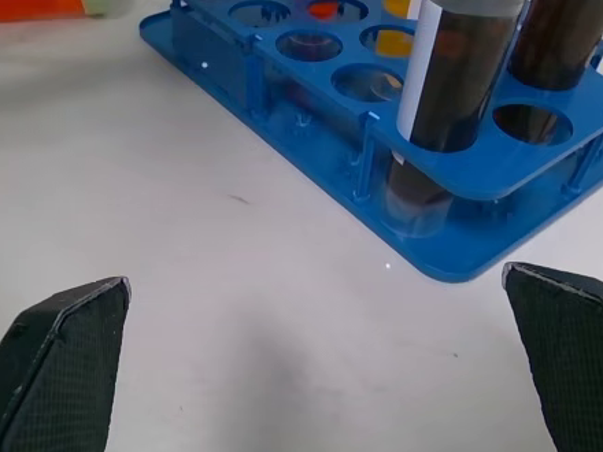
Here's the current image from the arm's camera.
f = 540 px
larger camera distance pixel (262, 391) or pixel (103, 48) ... Pixel (103, 48).
front-most of pixel (207, 380), pixel (311, 295) ... Pixel (207, 380).
pixel (359, 80) camera depth ... 22.8 centimetres.
pixel (483, 181) camera distance ... 17.9 centimetres.
estimated depth of pixel (372, 418) ... 16.0 centimetres.
